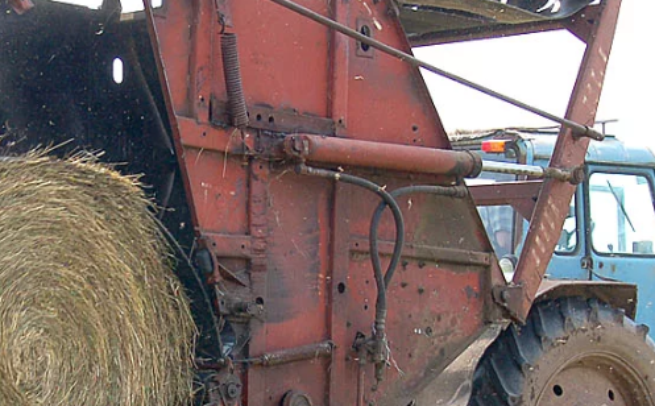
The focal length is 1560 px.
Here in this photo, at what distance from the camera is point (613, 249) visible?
11.9m

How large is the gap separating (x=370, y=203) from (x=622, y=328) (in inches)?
104

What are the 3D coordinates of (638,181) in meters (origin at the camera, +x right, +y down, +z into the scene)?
(2.39, -0.16, 12.17)

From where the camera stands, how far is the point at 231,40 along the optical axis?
737 cm

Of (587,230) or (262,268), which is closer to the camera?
(262,268)

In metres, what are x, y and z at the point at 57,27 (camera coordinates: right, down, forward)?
(-1.35, -0.88, 7.80)

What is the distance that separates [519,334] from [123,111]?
120 inches

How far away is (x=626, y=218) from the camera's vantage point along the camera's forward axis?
12.1 metres

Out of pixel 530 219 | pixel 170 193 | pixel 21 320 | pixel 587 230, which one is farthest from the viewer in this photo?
pixel 587 230

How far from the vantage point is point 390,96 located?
27.2 feet

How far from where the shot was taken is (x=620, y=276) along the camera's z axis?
1189 centimetres

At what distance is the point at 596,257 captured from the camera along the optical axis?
1175cm

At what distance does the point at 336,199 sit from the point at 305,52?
75 centimetres

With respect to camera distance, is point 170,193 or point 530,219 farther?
point 530,219

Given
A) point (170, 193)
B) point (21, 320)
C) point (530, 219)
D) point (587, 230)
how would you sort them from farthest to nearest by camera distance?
point (587, 230), point (530, 219), point (170, 193), point (21, 320)

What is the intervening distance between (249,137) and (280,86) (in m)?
0.44

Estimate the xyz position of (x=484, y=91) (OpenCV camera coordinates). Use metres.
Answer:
(0.82, -0.58, 8.27)

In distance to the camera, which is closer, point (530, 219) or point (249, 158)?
point (249, 158)

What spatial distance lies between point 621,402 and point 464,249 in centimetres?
218

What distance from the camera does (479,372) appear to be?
9.36m

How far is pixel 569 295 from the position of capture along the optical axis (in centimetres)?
986

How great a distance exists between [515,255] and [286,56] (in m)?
4.21

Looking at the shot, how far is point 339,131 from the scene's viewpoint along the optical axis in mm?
7973
